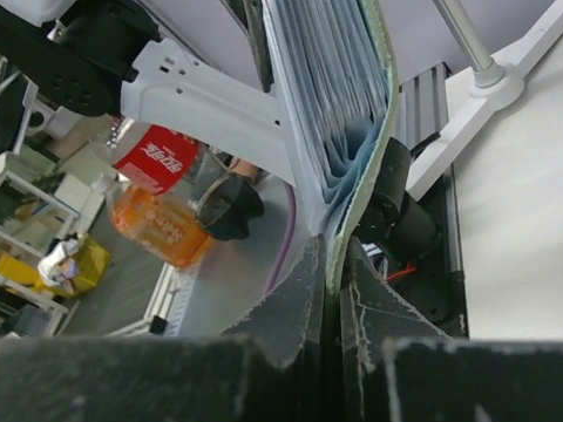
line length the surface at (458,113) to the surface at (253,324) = 53.9 centimetres
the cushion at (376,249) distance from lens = no cushion in this image
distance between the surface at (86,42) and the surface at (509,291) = 40.8 centimetres
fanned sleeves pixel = (327,81)
